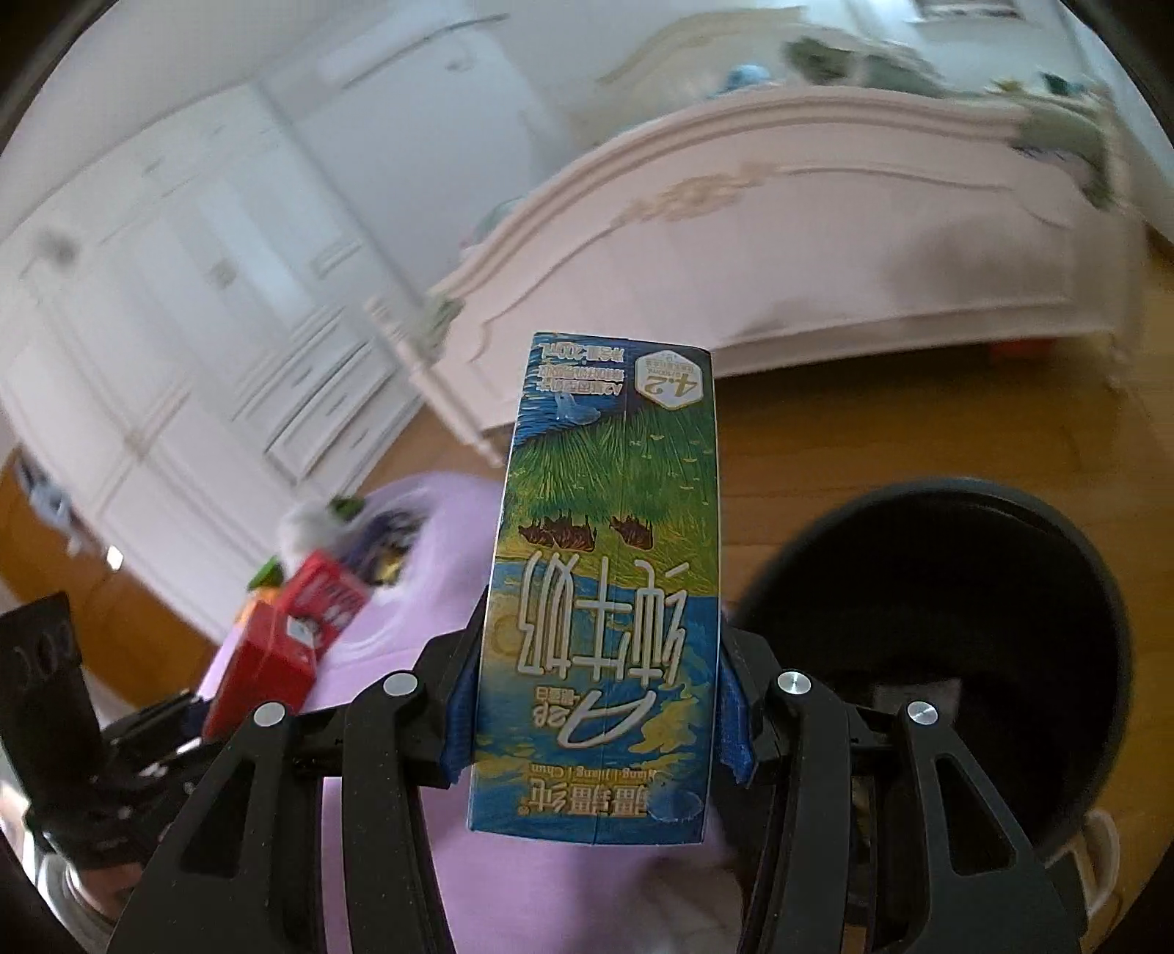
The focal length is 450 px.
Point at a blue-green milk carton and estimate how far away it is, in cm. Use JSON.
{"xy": [596, 693], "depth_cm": 8.9}
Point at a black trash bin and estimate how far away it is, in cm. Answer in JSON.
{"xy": [960, 594], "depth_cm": 27.9}
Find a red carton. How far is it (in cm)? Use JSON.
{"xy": [323, 594], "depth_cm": 29.2}
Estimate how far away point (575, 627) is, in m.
0.094
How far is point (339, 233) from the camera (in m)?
2.052
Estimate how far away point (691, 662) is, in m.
0.092
